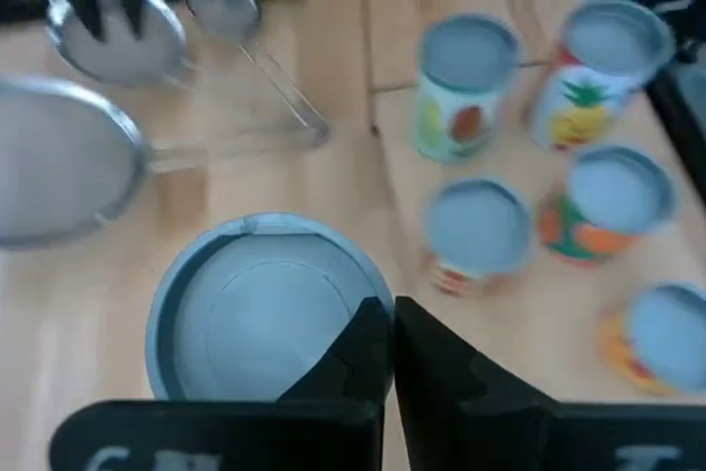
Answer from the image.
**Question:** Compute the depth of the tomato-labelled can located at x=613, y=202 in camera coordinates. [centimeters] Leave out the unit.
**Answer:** 25.5

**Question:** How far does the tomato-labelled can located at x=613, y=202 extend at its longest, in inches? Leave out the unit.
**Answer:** 3.1

